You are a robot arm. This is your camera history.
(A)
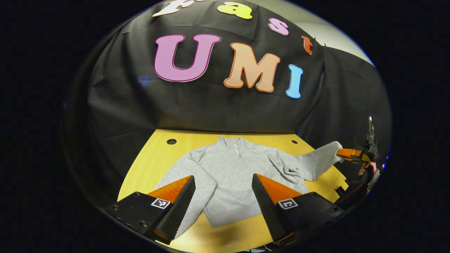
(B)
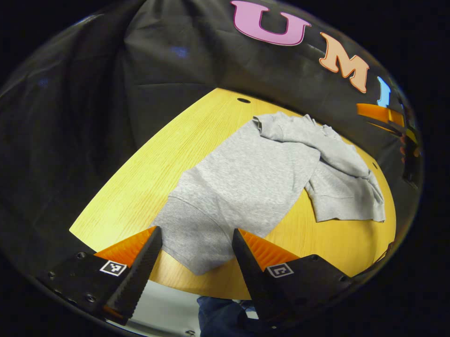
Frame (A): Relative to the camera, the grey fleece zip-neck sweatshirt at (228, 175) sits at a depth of 396 millimetres.
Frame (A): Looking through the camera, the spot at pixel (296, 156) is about 535 millimetres away.
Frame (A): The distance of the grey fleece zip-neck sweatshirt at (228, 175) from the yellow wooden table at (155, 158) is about 311 millimetres.
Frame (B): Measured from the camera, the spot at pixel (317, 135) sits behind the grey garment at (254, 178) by 118 millimetres.
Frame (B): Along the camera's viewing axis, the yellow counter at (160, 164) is 201 millimetres out.
